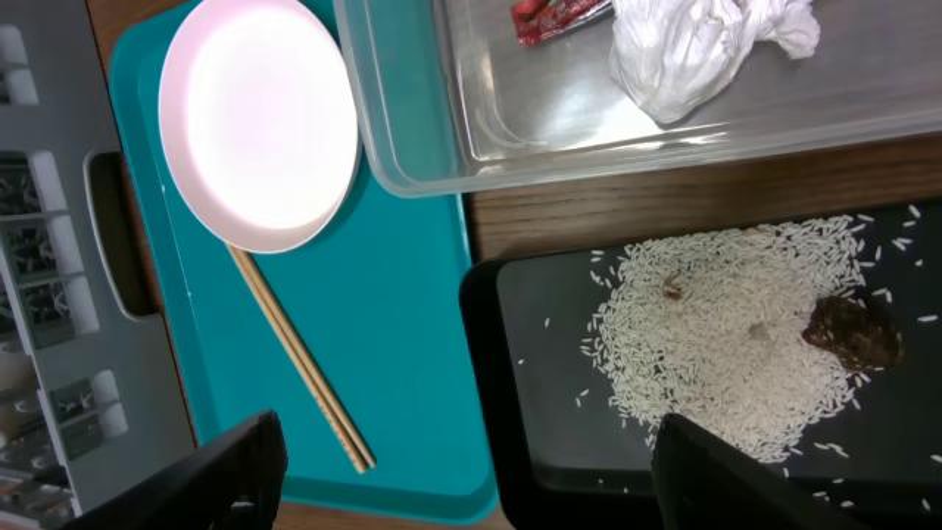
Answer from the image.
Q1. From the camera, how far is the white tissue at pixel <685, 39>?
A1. around 20.7 cm

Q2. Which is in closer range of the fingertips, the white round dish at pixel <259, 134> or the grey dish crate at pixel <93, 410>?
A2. the white round dish

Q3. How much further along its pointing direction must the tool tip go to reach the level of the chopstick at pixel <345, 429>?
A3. around 22.5 cm

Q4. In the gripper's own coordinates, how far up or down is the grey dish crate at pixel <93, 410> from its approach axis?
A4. down: 20.9 cm

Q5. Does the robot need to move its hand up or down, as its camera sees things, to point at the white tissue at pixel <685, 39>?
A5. up

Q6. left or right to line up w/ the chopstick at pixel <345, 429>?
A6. left

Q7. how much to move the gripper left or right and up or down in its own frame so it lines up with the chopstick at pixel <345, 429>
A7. left: 10.1 cm / down: 21.4 cm

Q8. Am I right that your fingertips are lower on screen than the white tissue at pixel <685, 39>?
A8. yes

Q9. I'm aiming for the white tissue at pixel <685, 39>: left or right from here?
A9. right

